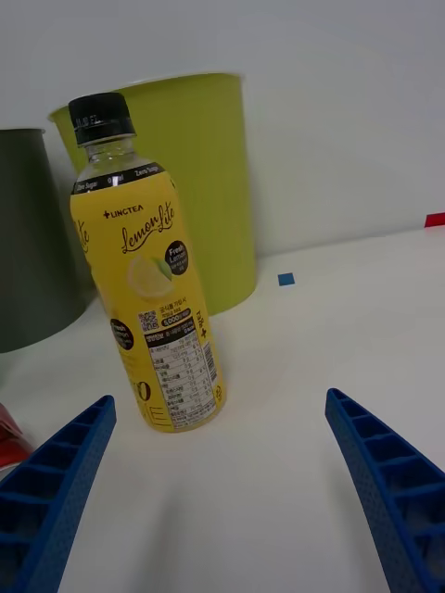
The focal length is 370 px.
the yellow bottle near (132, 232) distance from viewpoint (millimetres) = 190
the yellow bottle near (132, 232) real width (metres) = 0.058
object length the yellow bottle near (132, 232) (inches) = 8.1
